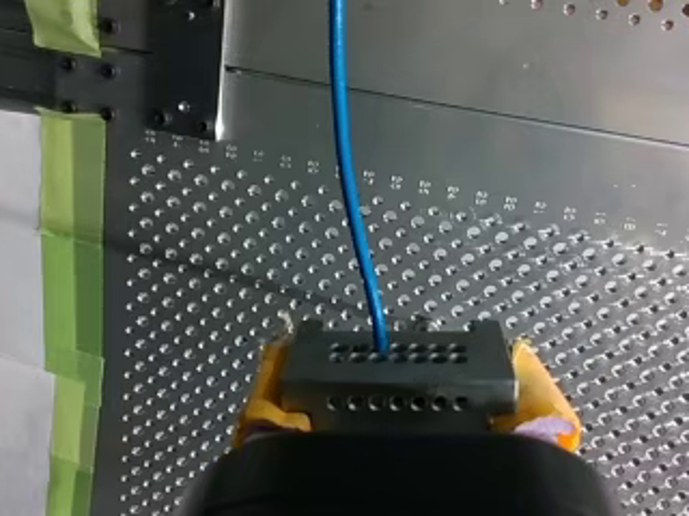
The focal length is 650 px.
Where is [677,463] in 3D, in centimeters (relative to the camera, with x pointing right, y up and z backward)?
(24.7, -15.2, -46.4)

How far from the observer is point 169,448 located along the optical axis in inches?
21.70

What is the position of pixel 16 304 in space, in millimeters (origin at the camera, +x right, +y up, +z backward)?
(-263, -38, -542)

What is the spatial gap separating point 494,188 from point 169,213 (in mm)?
238

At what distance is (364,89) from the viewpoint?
1.434 feet

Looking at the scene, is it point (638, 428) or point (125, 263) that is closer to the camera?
point (638, 428)

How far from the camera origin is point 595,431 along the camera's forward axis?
18.47 inches

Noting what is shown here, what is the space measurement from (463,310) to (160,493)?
1.023 ft

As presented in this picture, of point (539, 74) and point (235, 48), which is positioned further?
point (235, 48)

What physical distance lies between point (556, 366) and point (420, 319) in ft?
0.34

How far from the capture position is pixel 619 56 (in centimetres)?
39.9

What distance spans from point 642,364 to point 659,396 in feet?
0.09

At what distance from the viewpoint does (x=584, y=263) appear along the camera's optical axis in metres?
0.44

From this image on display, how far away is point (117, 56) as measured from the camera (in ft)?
1.53

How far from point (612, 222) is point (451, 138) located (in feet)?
0.40

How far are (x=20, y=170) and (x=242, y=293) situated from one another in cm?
18.8

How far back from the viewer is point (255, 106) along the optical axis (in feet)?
1.50

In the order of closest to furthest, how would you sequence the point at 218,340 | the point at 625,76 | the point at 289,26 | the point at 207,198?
the point at 625,76
the point at 289,26
the point at 207,198
the point at 218,340

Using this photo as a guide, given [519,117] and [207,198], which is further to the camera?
[207,198]

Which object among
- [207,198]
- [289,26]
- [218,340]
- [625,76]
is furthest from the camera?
[218,340]

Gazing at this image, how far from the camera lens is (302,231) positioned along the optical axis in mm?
474

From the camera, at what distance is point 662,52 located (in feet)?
1.29

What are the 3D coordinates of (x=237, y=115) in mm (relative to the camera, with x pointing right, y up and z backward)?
(-74, 99, -460)
